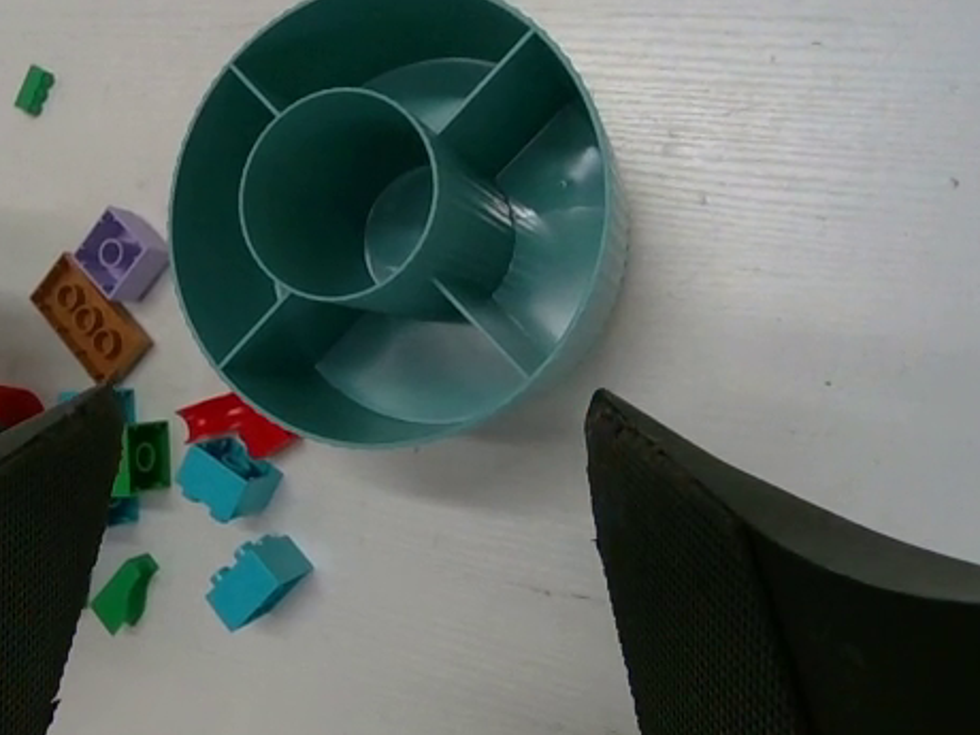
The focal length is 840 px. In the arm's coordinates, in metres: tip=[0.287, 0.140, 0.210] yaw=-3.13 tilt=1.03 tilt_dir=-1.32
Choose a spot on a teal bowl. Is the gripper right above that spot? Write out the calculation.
Teal bowl: at (397, 222)
Where the gripper would land: (496, 403)
Offset right in the image: about -0.057 m
Offset up in the image: about 0.071 m
Image right, in the arm's axes = (cos(yaw), sin(yaw)) = (cos(-3.13), sin(-3.13)) = (-1.000, -0.012)
Image up, in the arm's axes = (-sin(yaw), cos(yaw)) = (0.012, -1.000)
Move = offset right * image right + offset up * image up = -0.057 * (-1.000, -0.012) + 0.071 * (0.012, -1.000) = (0.058, -0.070) m
Goal = tip + move = (0.287, 0.140) + (0.058, -0.070) = (0.345, 0.070) m
Distance to move = sqrt(0.058^2 + (-0.070)^2) = 0.091 m
Lined up (within 0.02 m)? 0.091 >= 0.02, so no
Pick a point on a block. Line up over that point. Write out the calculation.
Block: at (94, 324)
Where the gripper would land: (496, 403)
Offset right in the image: about -0.219 m
Offset up in the image: about 0.036 m
Image right, in the arm's axes = (cos(yaw), sin(yaw)) = (cos(-3.13), sin(-3.13)) = (-1.000, -0.012)
Image up, in the arm's axes = (-sin(yaw), cos(yaw)) = (0.012, -1.000)
Move = offset right * image right + offset up * image up = -0.219 * (-1.000, -0.012) + 0.036 * (0.012, -1.000) = (0.219, -0.033) m
Goal = tip + move = (0.287, 0.140) + (0.219, -0.033) = (0.506, 0.107) m
Distance to move = sqrt(0.219^2 + (-0.033)^2) = 0.221 m
Lined up before the move (within 0.02 m)? 0.221 >= 0.02, so no
